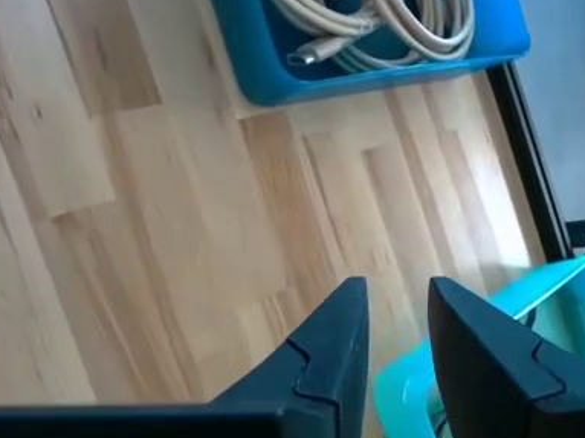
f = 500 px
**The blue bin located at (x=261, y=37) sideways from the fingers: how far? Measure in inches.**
left by 2.6

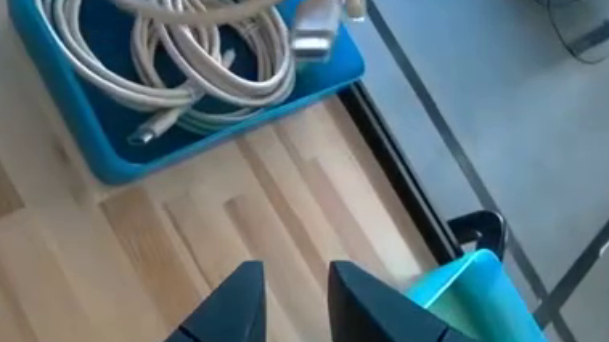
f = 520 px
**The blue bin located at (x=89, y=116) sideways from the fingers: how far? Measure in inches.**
left by 4.6

